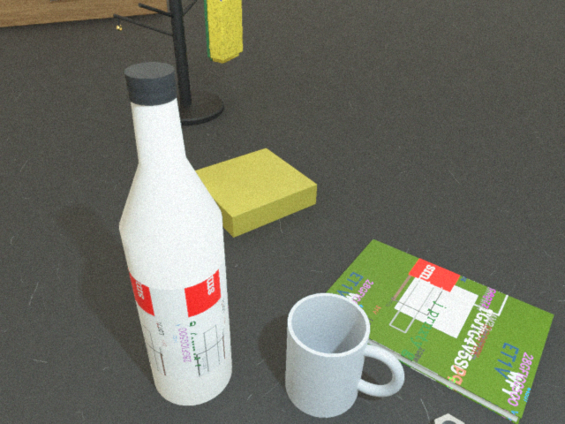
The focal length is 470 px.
I'd like the distance from the camera to the bottle @ (174,249). About 329 millimetres
Which is the more distant of the book @ (448,327) and pixel (441,419)? The book @ (448,327)
please estimate depth for the mug @ (332,374) About 393 millimetres
Let me know the depth of pixel (411,410). About 438 millimetres
How far back from the lens is the box @ (256,190)? About 667 millimetres
